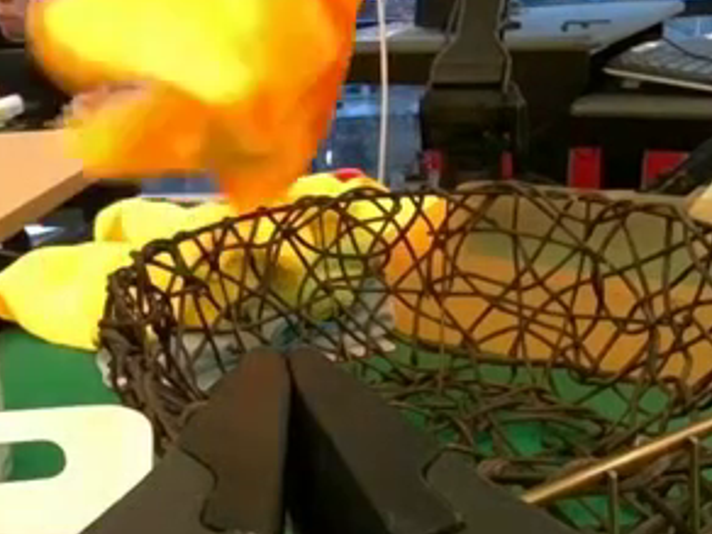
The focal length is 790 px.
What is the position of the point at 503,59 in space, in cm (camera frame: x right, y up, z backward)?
(12.5, 18.3, -72.9)

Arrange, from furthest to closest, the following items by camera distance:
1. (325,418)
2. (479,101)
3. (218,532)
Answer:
(479,101)
(325,418)
(218,532)

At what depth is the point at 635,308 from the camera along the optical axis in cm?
46.3

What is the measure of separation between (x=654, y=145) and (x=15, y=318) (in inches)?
31.90

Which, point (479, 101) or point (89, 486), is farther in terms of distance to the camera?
point (479, 101)

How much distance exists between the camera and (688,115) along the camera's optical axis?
1.02 metres

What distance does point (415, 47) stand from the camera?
1.12 metres

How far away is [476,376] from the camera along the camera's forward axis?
49.0 centimetres

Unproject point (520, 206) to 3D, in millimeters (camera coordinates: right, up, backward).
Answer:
(95, 37, -500)

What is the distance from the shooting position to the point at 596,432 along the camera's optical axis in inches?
16.79

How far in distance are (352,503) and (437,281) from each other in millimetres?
445

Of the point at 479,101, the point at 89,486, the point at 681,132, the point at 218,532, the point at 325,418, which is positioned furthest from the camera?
the point at 681,132

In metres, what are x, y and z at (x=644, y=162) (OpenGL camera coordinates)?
(0.354, 0.133, -1.073)

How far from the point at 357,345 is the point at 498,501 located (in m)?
0.44

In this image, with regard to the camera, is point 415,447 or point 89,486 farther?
point 89,486

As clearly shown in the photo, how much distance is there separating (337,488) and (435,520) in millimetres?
16

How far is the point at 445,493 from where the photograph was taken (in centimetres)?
6.9

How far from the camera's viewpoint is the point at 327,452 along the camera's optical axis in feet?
0.26

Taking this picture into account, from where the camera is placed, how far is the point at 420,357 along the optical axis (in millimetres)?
510

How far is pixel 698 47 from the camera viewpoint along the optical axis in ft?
3.93

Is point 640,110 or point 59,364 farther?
point 640,110

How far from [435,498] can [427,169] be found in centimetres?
72.3

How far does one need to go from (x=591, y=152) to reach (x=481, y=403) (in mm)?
711
